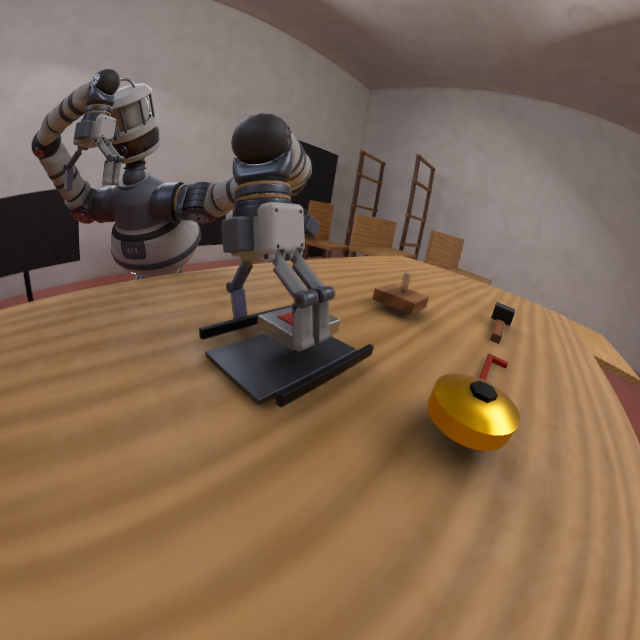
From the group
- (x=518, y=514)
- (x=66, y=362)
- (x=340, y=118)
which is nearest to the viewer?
(x=518, y=514)

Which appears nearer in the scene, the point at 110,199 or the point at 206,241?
the point at 110,199

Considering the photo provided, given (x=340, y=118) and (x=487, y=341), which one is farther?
(x=340, y=118)

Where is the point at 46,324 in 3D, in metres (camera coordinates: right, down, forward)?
(-0.414, 0.007, 0.265)

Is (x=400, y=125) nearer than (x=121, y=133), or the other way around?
(x=121, y=133)

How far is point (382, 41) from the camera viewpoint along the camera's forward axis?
2.724 metres

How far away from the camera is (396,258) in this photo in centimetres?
129.3

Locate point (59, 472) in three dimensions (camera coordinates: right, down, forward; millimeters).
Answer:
(-189, 111, 110)

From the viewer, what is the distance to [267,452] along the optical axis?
0.189 m

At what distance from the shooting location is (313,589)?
9.7 centimetres

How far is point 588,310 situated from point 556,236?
56.32 inches

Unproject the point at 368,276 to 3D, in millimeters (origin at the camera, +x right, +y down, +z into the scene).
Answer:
(144, -129, 795)

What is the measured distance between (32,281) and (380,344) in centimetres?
378.6

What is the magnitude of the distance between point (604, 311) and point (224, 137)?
268.24 inches

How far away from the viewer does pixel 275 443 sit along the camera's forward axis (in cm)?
19.9

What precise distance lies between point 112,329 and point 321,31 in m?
5.301

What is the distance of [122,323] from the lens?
0.320 metres

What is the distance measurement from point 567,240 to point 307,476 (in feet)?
17.822

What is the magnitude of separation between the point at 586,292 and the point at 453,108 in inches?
167.92

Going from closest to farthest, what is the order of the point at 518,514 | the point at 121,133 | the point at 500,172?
the point at 518,514, the point at 121,133, the point at 500,172

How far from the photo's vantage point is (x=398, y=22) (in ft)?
6.951

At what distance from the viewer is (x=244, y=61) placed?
2.666 m

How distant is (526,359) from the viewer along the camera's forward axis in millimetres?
415
